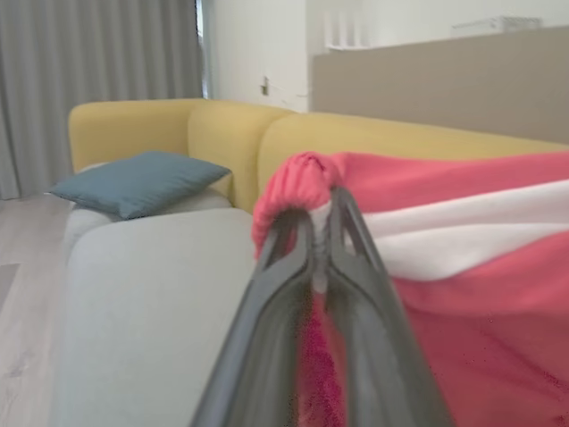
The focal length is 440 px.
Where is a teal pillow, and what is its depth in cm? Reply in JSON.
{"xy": [130, 187], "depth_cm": 151.1}
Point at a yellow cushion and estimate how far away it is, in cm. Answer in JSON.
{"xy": [230, 124], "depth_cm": 184.0}
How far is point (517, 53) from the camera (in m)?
0.933
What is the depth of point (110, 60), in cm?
327.7
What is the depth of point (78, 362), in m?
0.711
